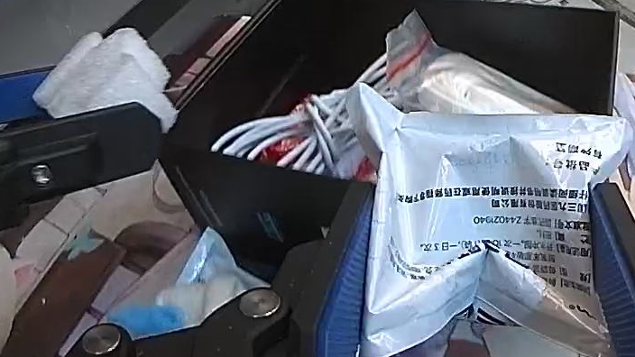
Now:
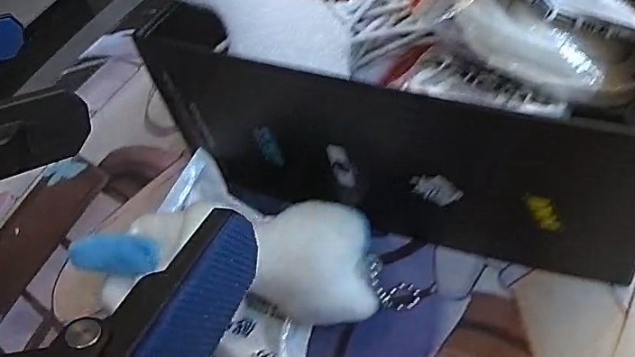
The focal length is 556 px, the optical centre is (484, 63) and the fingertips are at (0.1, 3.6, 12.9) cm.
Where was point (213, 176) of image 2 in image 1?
[223, 251]
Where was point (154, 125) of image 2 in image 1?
[162, 203]
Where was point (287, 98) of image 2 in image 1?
[282, 188]
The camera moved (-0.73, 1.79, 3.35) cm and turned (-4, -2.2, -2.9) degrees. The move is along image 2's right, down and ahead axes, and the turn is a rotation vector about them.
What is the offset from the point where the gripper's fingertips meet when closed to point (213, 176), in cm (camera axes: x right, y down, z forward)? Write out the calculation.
Same point in image 1: (223, 251)
Lens distortion: too large to triangulate
Depth by eye ≈ 18.9 cm
Right of the camera ≈ -10.3 cm
Down from the camera ≈ 4.3 cm
From the fingertips = (right, down, depth) - fingertips = (-10.3, 4.3, 18.9) - (0.1, 3.6, 12.9) = (-10.4, 0.7, 6.0) cm
If I closed now, would that point be between the fingertips? no
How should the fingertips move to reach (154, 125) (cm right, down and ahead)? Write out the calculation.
Same point in image 1: (162, 203)
Lens distortion: too large to triangulate
Depth by eye ≈ 23.3 cm
Right of the camera ≈ -16.0 cm
Down from the camera ≈ 3.0 cm
From the fingertips = (right, down, depth) - fingertips = (-16.0, 3.0, 23.3) - (0.1, 3.6, 12.9) = (-16.1, -0.6, 10.4) cm
If I closed now, would that point be between the fingertips? no
